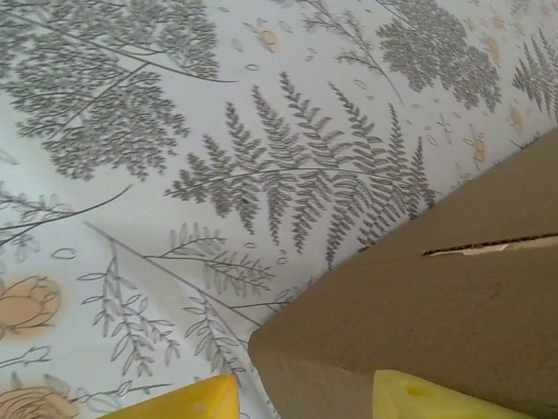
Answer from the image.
Measured from the fingertips in the gripper frame, the cardboard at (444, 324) lies 4 cm to the right, 1 cm up and 2 cm forward.
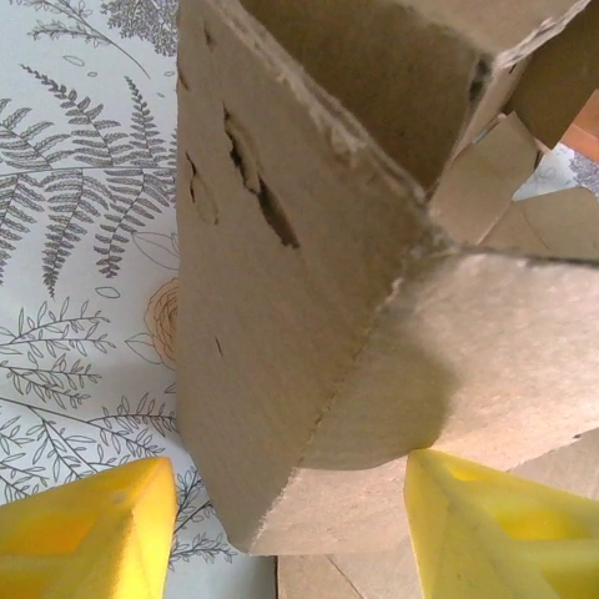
Measured from the fingertips in the gripper frame, the paper box at (353, 336) lies 1 cm to the right, 4 cm up and 2 cm back.
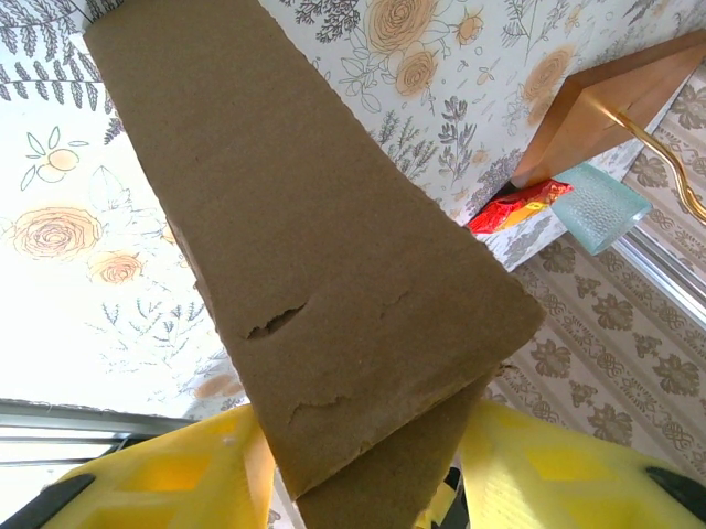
Measured from the fingertips in the gripper frame, the cardboard at (359, 308) lies 0 cm to the left, 3 cm up and 0 cm forward.
